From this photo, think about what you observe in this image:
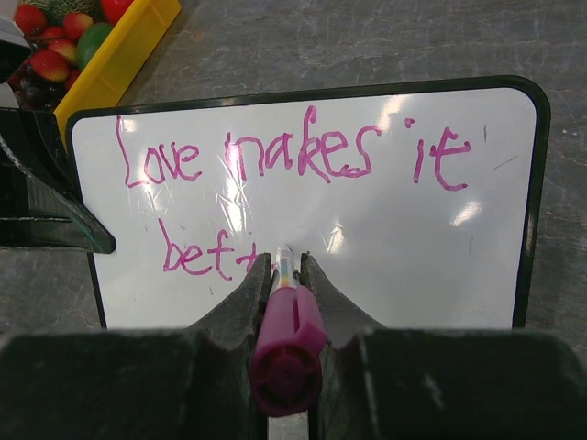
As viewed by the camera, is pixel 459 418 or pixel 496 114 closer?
pixel 459 418

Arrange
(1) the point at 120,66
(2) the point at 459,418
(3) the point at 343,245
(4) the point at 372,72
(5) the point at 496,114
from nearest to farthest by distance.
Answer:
(2) the point at 459,418
(5) the point at 496,114
(3) the point at 343,245
(4) the point at 372,72
(1) the point at 120,66

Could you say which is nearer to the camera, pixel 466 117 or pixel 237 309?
pixel 237 309

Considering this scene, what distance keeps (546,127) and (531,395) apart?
0.583 ft

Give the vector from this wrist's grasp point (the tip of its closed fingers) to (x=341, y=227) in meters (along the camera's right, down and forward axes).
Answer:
(0.031, -0.014, 0.057)

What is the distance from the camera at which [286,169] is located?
0.209m

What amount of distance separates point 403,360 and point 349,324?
0.048m

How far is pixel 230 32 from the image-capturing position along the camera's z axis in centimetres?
47.2

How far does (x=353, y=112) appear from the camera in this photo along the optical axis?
190 mm

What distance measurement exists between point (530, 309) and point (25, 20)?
2.152ft

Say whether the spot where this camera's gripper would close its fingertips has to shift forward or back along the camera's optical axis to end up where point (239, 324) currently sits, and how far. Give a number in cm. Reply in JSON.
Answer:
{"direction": "back", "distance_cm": 6.9}

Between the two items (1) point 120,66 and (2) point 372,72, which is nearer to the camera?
(2) point 372,72

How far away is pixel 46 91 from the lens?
1.524ft

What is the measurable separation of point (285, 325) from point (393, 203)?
0.133m

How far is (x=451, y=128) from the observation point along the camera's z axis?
17.7cm

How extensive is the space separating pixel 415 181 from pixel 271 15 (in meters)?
0.376

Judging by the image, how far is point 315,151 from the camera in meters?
0.202

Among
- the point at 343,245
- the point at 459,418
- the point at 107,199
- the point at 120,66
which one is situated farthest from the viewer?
the point at 120,66

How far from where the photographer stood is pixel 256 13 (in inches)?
18.55

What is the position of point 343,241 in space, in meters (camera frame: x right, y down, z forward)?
(0.030, 0.012, 0.208)

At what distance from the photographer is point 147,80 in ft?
1.602

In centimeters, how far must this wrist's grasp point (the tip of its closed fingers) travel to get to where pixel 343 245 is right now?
6.8

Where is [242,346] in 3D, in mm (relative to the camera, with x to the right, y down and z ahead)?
(-9, 22, 62)

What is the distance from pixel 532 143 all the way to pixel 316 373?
6.57 inches

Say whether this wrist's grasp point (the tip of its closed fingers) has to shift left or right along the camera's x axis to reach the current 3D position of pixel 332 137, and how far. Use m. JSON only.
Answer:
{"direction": "right", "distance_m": 0.025}

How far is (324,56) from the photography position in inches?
15.91

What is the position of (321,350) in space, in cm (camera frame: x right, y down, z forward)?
(0.4, 2.0, 5.4)
